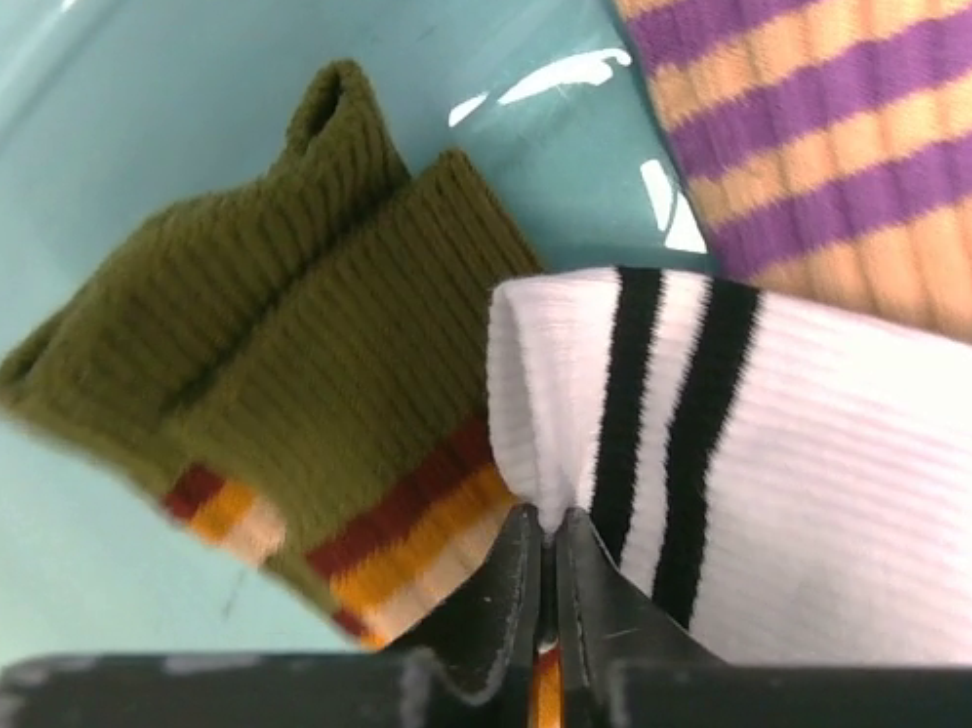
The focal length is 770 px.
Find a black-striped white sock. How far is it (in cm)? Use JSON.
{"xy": [861, 508], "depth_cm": 14.0}
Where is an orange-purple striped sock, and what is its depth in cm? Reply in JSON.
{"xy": [900, 120], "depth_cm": 13.2}
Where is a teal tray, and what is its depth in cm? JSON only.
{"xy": [81, 80], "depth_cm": 13.5}
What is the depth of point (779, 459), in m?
0.141
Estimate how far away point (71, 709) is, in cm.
3.3
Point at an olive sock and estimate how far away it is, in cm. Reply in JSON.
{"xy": [295, 315], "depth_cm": 12.7}
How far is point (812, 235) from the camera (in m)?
0.141
